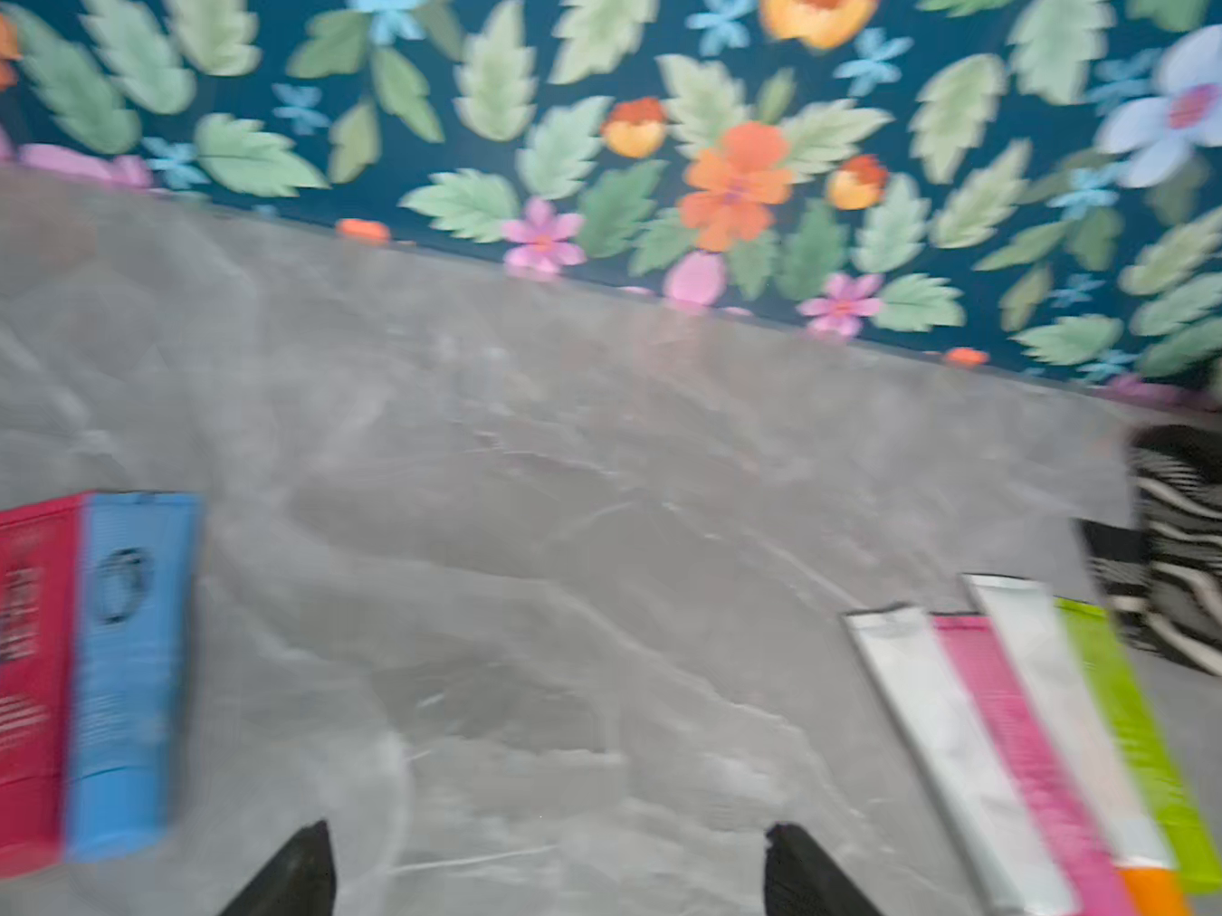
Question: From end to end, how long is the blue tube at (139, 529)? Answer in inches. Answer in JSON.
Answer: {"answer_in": 6}

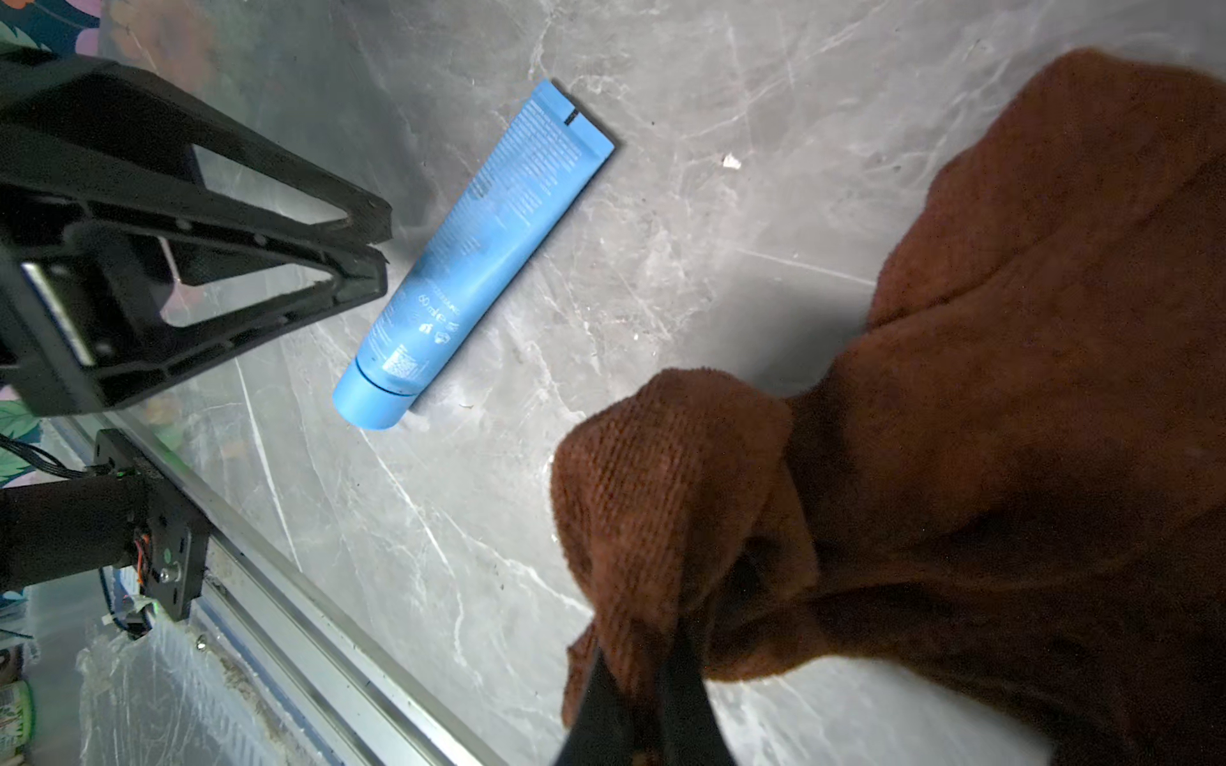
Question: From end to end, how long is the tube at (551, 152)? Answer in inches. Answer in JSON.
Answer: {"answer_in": 6}

